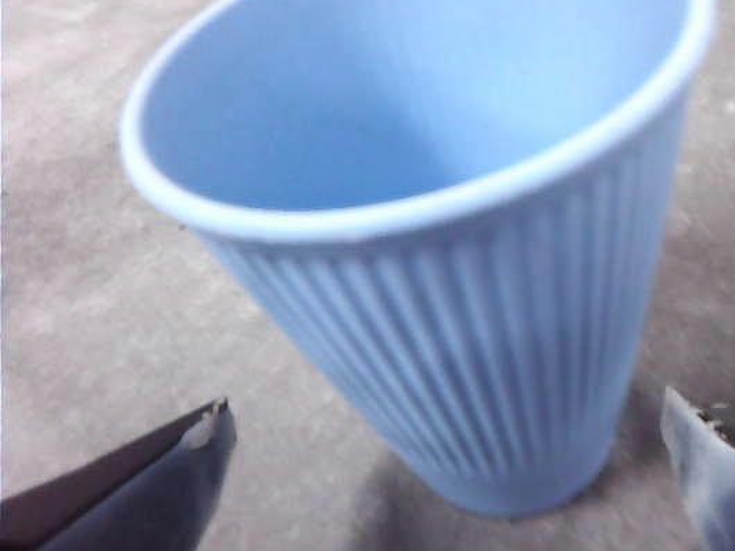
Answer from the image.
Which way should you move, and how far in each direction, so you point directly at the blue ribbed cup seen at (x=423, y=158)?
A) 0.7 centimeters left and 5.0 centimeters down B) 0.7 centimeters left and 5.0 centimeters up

B) 0.7 centimeters left and 5.0 centimeters up

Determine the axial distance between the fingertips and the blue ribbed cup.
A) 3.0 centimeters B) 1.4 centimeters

A) 3.0 centimeters

